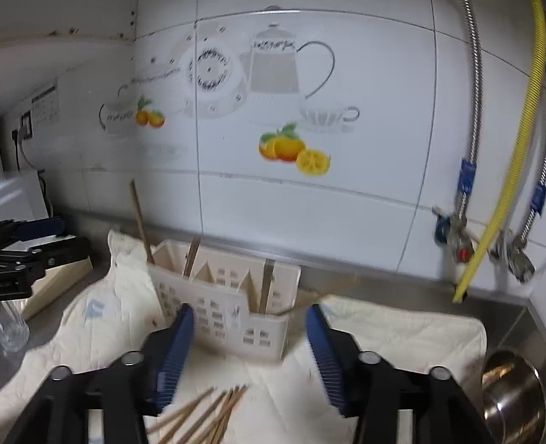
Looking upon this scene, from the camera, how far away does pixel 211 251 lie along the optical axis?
1.123 ft

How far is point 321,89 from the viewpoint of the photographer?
0.297 meters

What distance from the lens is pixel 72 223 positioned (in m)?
0.520

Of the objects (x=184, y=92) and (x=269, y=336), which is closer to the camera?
(x=269, y=336)

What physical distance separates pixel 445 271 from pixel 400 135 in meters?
0.223

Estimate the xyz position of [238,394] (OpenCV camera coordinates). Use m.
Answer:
(-0.040, 0.224, 0.279)

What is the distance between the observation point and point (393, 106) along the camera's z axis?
28.0 cm

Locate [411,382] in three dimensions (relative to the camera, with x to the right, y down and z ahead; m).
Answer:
(0.048, 0.051, 0.064)

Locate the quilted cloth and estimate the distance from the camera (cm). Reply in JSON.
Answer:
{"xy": [395, 337], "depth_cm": 35.6}

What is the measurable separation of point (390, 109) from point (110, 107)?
0.468 meters

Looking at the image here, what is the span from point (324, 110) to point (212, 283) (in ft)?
0.931

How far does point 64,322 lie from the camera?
0.324m

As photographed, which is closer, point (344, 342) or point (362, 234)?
point (344, 342)

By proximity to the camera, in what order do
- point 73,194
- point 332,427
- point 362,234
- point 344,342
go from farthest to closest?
point 73,194 > point 362,234 > point 332,427 > point 344,342

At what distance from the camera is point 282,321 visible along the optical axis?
285mm

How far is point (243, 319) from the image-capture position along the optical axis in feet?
0.951

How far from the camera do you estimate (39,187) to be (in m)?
0.424

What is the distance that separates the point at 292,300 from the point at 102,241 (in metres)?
0.457
